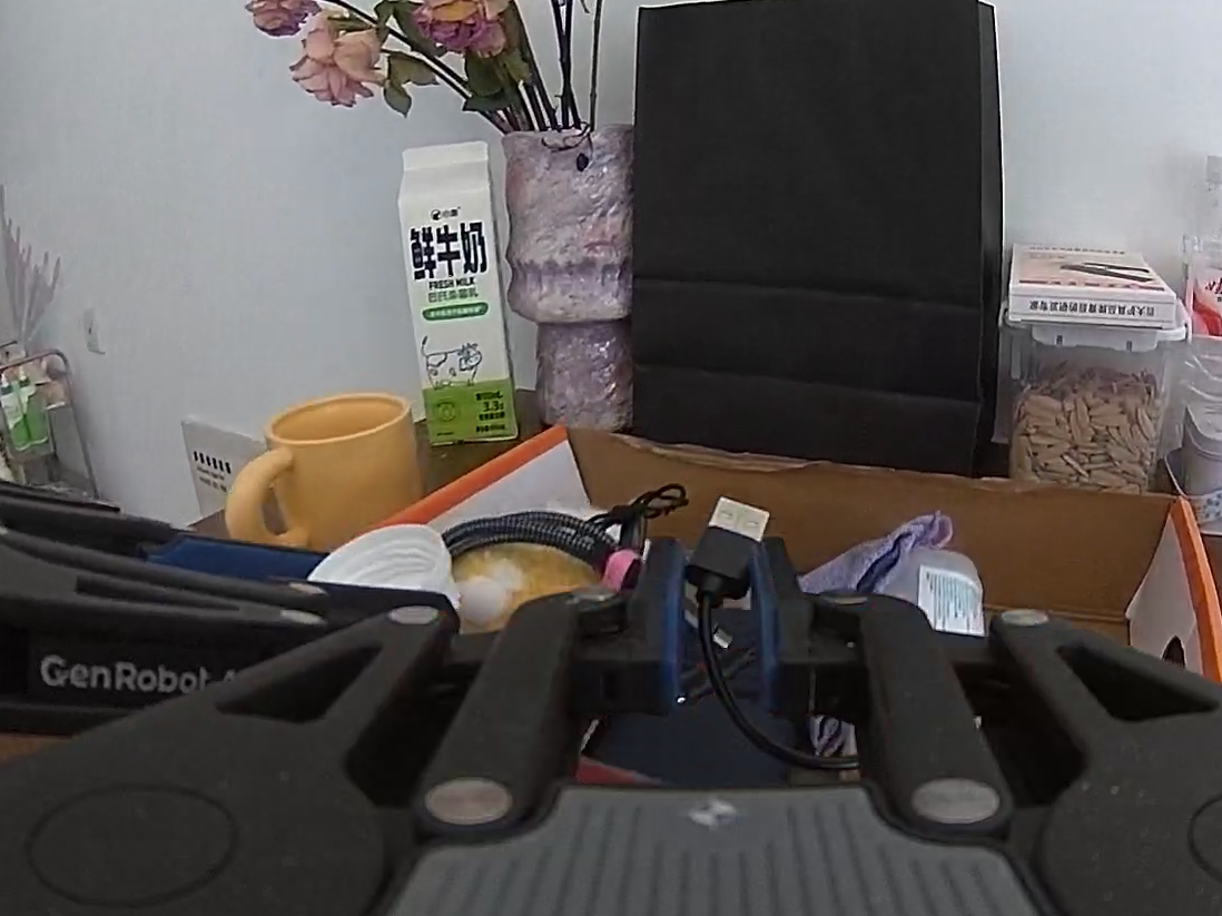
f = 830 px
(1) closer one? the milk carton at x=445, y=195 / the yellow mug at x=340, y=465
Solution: The yellow mug
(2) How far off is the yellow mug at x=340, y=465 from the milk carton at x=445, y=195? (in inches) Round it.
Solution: 10 in
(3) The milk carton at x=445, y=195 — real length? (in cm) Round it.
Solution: 23 cm
